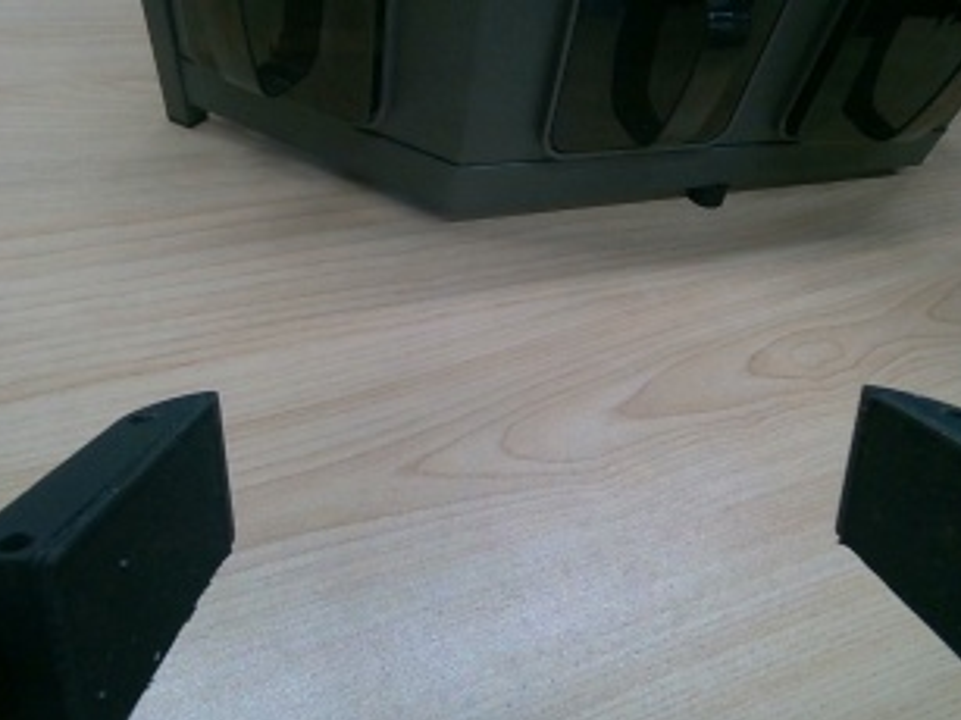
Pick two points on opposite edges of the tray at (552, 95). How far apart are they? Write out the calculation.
Actual size ≈ 31.6 cm
Opposite edges: (164, 109), (959, 109)
Apparent size = 959 − 164 = 795 px
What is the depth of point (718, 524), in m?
0.178
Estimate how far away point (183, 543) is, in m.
0.080
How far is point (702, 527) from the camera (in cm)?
17.6
